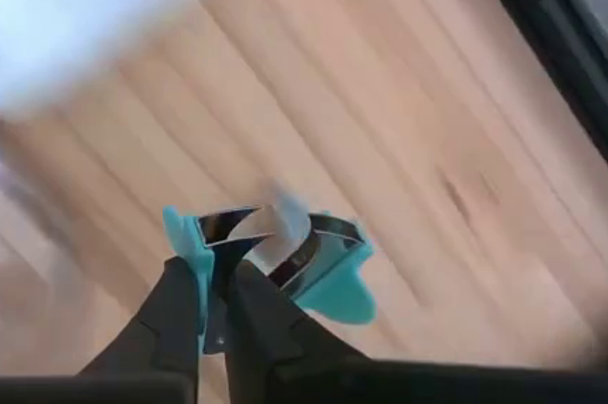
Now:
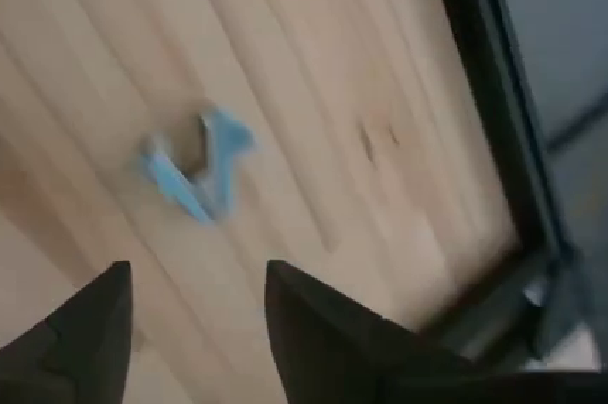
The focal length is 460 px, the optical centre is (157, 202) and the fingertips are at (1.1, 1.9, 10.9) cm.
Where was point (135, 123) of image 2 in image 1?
[213, 206]
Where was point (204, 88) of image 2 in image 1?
[273, 173]
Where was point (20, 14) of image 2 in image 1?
[108, 134]
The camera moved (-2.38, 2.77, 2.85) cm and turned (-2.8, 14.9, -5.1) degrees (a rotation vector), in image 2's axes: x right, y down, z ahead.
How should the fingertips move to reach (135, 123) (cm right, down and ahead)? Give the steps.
Same point in image 1: (213, 206)
Lens distortion: small
With the camera's turn undone = (213, 206) rotated by (2.8, -14.9, 5.1) degrees = (93, 183)
Disparity in y = 183 - 123 = 60 px
Pixels from centre = 183 - 202 = -19 px
Depth = (focal length * move down - pixels from centre * move ahead) / disparity = (460 * 2.77 - (-19) * 2.85) / 60 = (1274.2 - (-54.15)) / 60 = 1328.35 / 60 = 22.1 cm
Right of the camera = (x - centre x) * depth / focal length = (135 - 157) * 22.1 / 460 = -1.1 cm
Down from the camera = (y - centre y) * depth / focal length = (123 - 202) * 22.1 / 460 = -3.8 cm
From the fingertips = (right, down, depth) - fingertips = (-1.1, -3.8, 22.1) - (1.1, 1.9, 10.9) = (-2.2, -5.7, 11.2) cm
Would closing now pinch that exact spot? no
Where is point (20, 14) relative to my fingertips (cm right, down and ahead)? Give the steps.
Same point in image 1: (108, 134)
Lens distortion: small
With the camera's turn undone = (108, 134) rotated by (2.8, -14.9, 5.1) degrees = (-12, 96)
Disparity in y = 96 - 14 = 82 px
Pixels from centre = 96 - 202 = -106 px
Depth = (focal length * move down - pixels from centre * move ahead) / disparity = (460 * 2.77 - (-106) * 2.85) / 82 = (1274.2 - (-302.1)) / 82 = 1576.3 / 82 = 19.2 cm
Right of the camera = (x - centre x) * depth / focal length = (20 - 157) * 19.2 / 460 = -5.7 cm
Down from the camera = (y - centre y) * depth / focal length = (14 - 202) * 19.2 / 460 = -7.8 cm
From the fingertips = (right, down, depth) - fingertips = (-5.7, -7.8, 19.2) - (1.1, 1.9, 10.9) = (-6.8, -9.7, 8.3) cm
Would closing now pinch that exact spot? no
